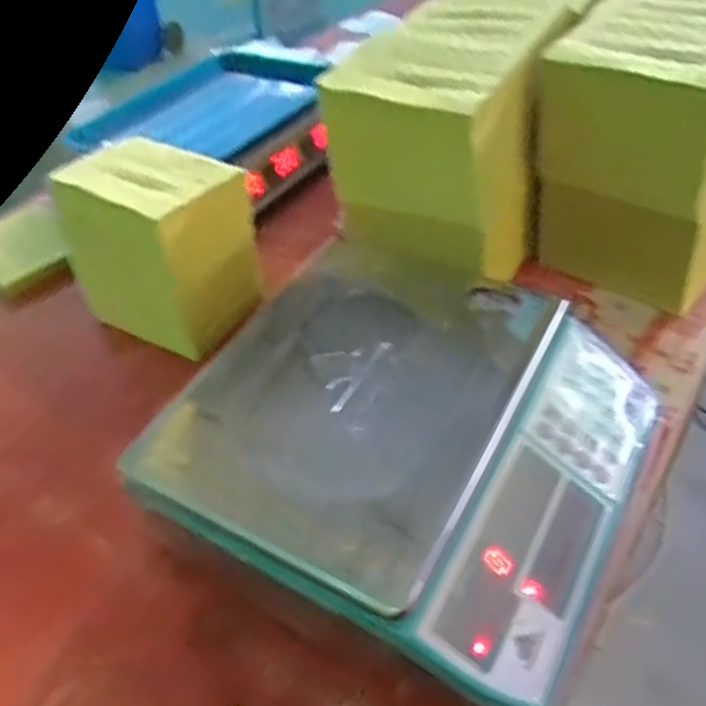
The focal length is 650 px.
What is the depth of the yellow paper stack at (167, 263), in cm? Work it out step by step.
Edge pixels: (157, 141), (157, 346)
True span ≈ 21.1 cm
Span in pixels = 346 - 141 = 205 px
Distance = focal length × true span / span in pixels = 650 × 21.1 / 205 = 66.9 cm
